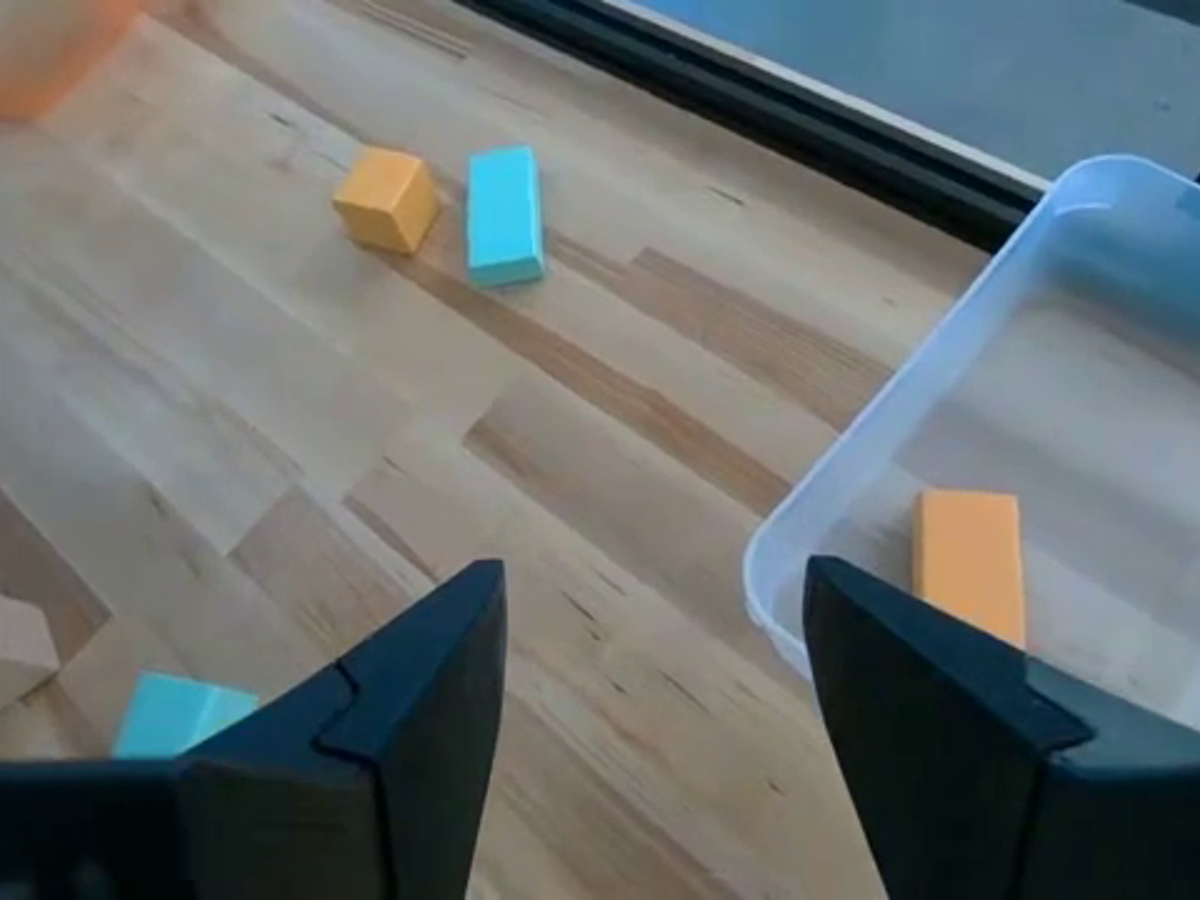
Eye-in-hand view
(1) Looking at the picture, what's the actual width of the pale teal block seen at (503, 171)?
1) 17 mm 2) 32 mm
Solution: 2) 32 mm
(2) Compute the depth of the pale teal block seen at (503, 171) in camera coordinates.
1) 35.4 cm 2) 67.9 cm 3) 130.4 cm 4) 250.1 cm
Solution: 1) 35.4 cm
